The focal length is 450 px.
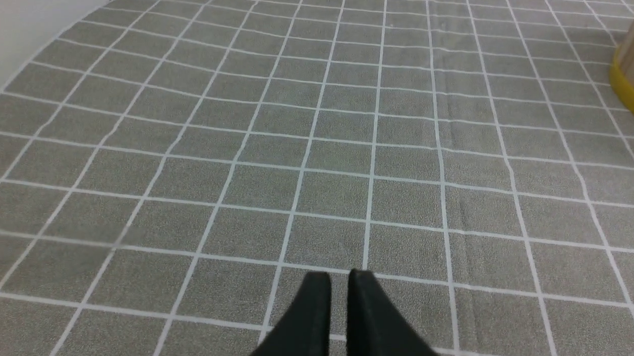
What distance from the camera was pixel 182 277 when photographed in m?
0.264

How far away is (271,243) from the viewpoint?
0.285 m

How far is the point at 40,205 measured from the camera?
304 mm

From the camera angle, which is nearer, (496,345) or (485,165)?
(496,345)

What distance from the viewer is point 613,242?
29.2cm

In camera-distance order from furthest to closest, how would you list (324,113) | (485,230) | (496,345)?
(324,113)
(485,230)
(496,345)

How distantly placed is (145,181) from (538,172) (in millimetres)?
288

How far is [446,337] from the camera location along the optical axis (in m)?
0.241

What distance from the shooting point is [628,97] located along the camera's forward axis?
1.312 feet

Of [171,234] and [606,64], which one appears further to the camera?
[606,64]

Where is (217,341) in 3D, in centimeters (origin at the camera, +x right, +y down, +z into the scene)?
(-5.2, 8.5, 23.6)

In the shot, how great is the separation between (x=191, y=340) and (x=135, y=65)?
0.302 metres

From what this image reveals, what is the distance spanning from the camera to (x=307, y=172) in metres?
0.335

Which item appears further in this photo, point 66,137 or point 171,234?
point 66,137

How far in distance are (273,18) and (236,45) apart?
0.076m

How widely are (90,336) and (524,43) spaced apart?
48.7cm

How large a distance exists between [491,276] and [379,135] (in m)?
0.147

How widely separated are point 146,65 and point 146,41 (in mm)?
52

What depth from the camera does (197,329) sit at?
24.0 cm

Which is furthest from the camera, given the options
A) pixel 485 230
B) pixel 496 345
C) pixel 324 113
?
pixel 324 113

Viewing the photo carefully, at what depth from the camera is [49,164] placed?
33.4 cm

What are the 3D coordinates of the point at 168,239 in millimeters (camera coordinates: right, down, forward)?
(-92, 39, 284)

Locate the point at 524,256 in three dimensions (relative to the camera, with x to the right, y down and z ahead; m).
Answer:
(0.129, 0.049, 0.282)
